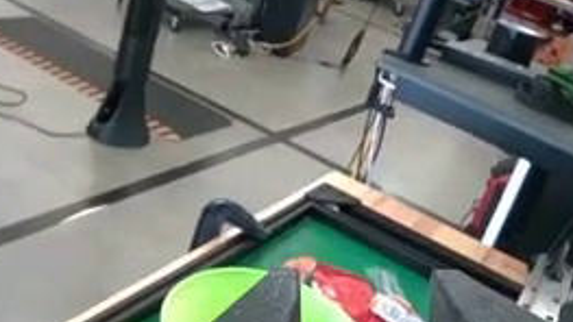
Prompt: Work out which of the spot at pixel (565, 199) and the spot at pixel (27, 118) is closer to the camera.
Response: the spot at pixel (565, 199)

Prompt: How far do you reckon the spot at pixel (388, 20) is from the spot at pixel (506, 129)? Round it.
Response: 511 cm

Prompt: Can you tell how far the spot at pixel (506, 129) is from the camera? Round it.
Response: 112 cm

Prompt: At what distance from the camera does the spot at pixel (388, 20) appear? Round it.
Response: 607 cm

Prompt: Identify whichever of the spot at pixel (552, 227) and the spot at pixel (35, 199) lies farther from the camera.
Response: the spot at pixel (35, 199)

Prompt: i need the depth for the spot at pixel (112, 227)
Round it.
Response: 237 cm

